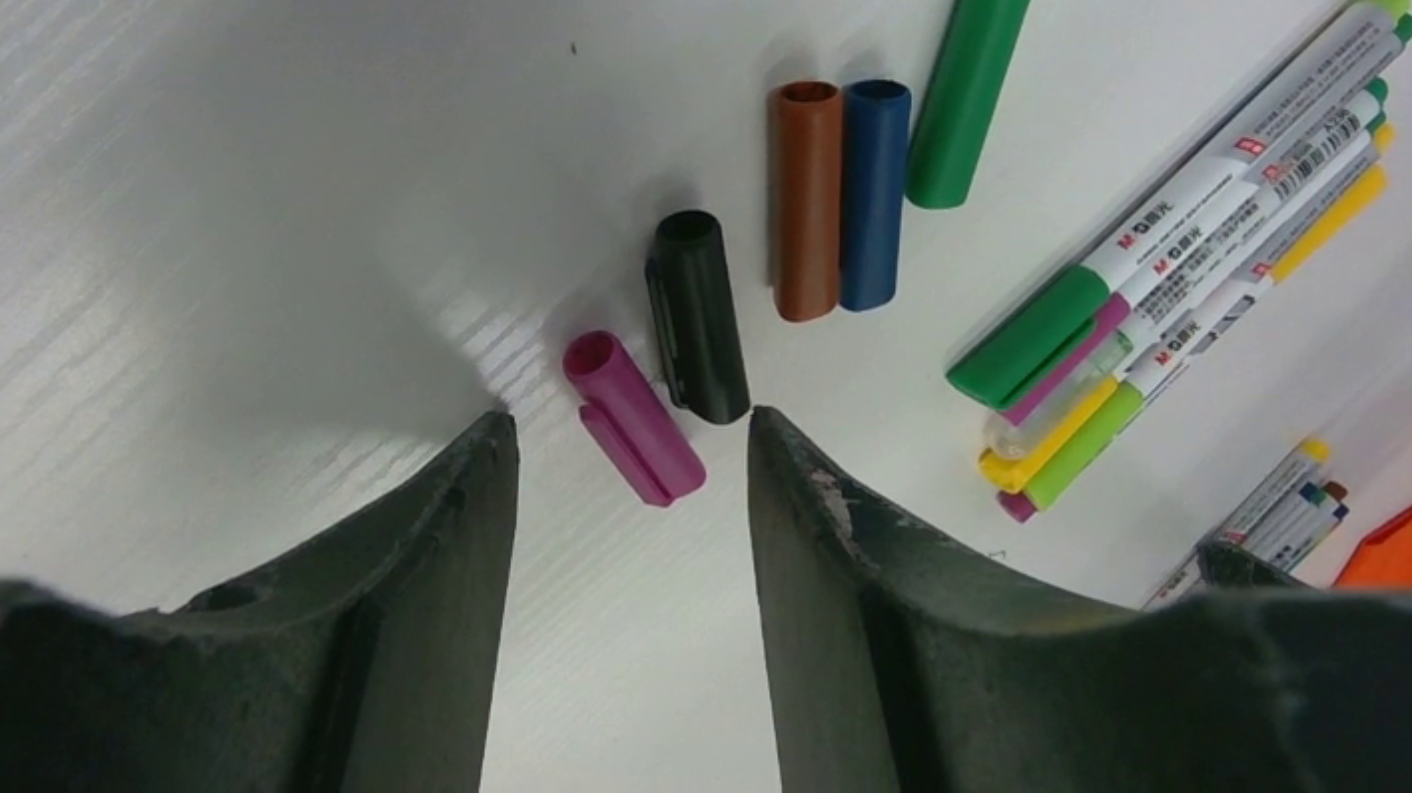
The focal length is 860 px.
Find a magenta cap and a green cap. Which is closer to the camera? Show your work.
Magenta cap: pixel (623, 415), depth: about 14.9 cm
Green cap: pixel (1081, 449), depth: about 23.4 cm
Comparison: 14.9 < 23.4
Closer to the camera: magenta cap
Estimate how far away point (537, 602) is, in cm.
17.7
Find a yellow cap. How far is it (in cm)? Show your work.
Position in the image: (1363, 194)
Opposite edges: (1274, 281), (1383, 172)
Size in pixels = sqrt((1383 - 1274)^2 + (281 - 172)^2) = 154 px
Real size: about 4.2 cm
Depth = focal length * real size / size in pixels = 860 * 4.2 / 154 = 23.5 cm
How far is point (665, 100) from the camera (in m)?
0.132
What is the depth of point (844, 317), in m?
0.178
